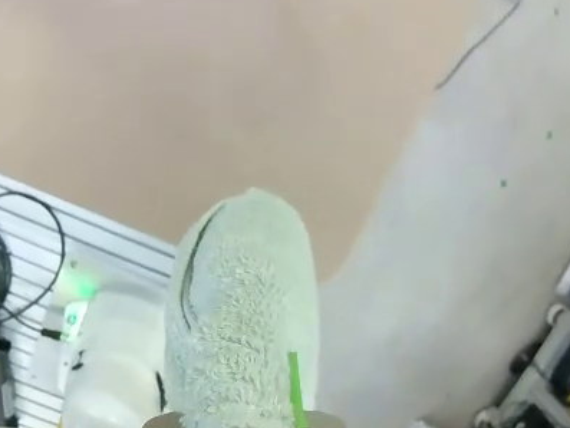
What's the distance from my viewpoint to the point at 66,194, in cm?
52.0 centimetres

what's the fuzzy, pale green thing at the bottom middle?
looks like a folded towel

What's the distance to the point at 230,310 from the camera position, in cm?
12.9 centimetres

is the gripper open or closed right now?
can't tell, its fingers are mostly hidden

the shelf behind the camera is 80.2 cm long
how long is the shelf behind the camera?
it's 80.2 cm long.

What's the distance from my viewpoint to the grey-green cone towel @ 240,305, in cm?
13.1 centimetres

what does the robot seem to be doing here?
it seems to be handling a towel, maybe folding or moving it.

